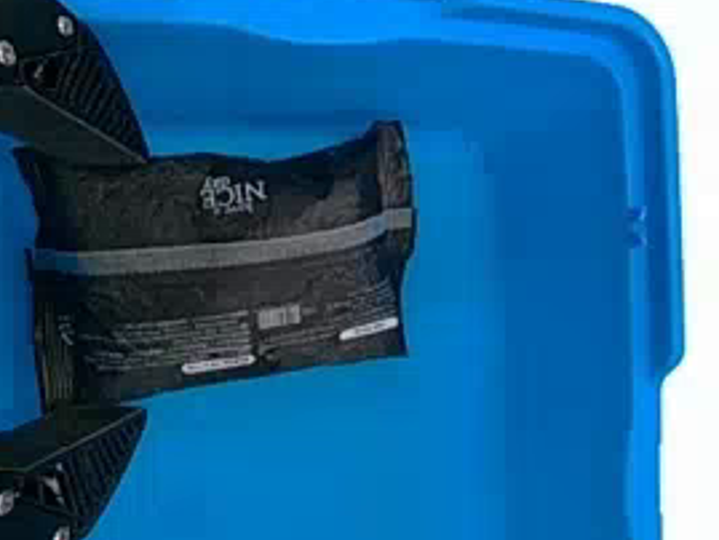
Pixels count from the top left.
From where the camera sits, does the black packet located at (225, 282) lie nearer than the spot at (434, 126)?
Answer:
Yes.
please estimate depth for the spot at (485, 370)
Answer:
Approx. 25.6 cm.
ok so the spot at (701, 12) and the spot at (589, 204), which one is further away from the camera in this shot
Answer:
The spot at (701, 12).
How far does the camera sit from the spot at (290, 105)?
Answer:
Approx. 20.2 cm.
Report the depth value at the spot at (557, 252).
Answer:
Approx. 22.7 cm.
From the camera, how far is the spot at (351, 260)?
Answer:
Approx. 21.2 cm.
